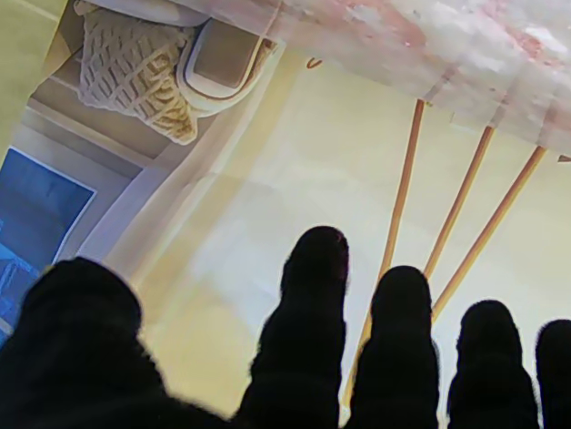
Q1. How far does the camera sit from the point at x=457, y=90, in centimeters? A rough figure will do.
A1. 50 centimeters

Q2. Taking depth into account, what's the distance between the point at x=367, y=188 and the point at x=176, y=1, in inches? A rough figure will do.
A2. 15 inches

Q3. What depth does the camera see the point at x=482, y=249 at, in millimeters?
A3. 558 millimeters

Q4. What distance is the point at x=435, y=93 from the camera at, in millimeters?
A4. 565 millimeters

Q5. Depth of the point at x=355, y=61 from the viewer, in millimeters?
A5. 617 millimeters

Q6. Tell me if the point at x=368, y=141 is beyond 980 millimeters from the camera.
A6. No

